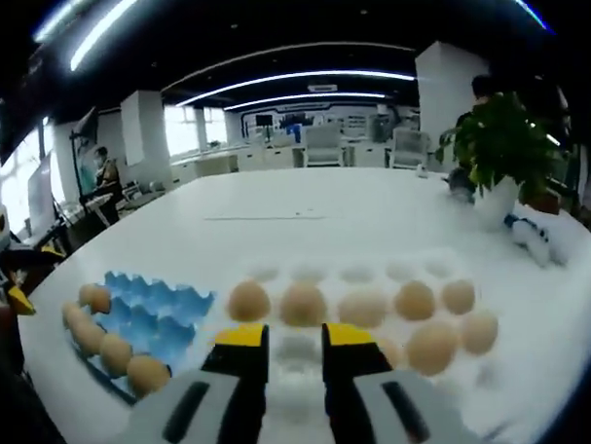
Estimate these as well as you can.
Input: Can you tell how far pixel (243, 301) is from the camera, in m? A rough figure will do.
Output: Close to 0.17 m.
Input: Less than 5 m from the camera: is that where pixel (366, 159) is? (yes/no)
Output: Yes
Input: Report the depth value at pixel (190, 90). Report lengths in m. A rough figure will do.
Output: About 3.96 m from the camera.
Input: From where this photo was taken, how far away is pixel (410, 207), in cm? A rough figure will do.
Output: 45 cm.
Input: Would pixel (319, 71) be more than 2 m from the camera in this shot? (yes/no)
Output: Yes
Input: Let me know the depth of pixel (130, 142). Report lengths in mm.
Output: Close to 2945 mm.
